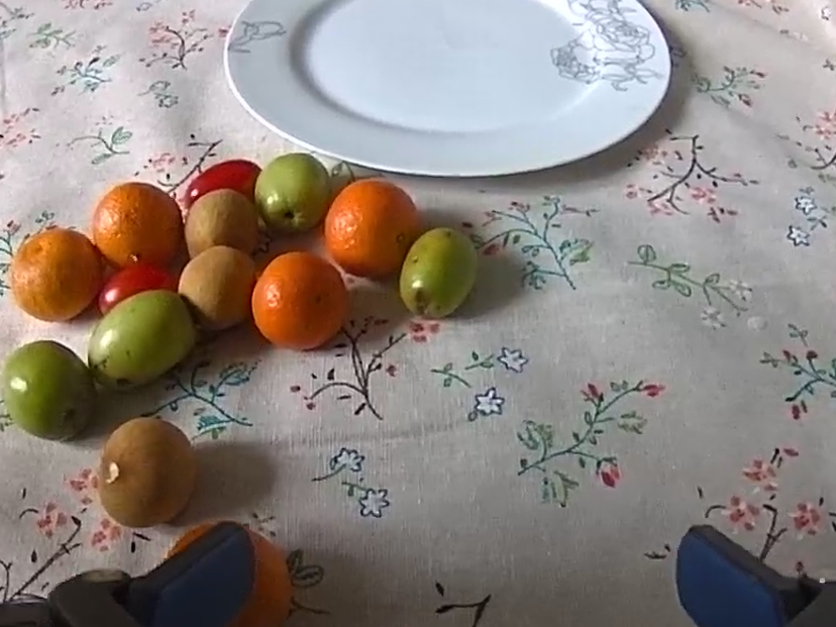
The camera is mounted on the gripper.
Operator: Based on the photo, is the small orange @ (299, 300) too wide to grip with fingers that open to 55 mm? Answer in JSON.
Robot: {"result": false}
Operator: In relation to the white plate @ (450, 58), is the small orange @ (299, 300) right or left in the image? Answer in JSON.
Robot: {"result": "left"}
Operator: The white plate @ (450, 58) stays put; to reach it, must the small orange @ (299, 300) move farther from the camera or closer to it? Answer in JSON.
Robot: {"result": "farther"}
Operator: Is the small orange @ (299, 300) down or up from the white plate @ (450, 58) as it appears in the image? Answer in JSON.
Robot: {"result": "down"}
